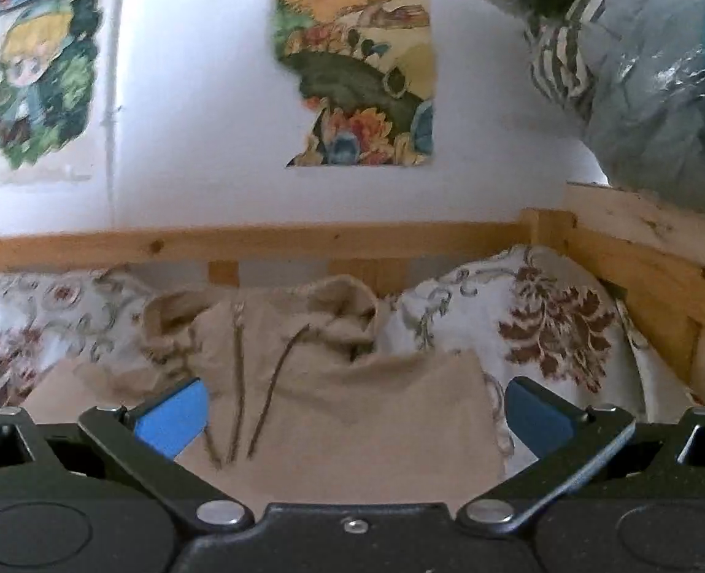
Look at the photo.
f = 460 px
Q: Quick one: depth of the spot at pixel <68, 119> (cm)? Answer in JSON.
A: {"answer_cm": 67.0}
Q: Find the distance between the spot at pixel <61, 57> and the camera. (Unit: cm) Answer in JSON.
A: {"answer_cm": 64.0}
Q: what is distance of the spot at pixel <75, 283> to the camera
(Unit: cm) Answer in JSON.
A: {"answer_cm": 62.1}
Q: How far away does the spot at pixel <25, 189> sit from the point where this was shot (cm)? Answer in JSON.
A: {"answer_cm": 69.2}
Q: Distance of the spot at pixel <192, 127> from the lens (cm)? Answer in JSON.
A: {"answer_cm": 69.3}
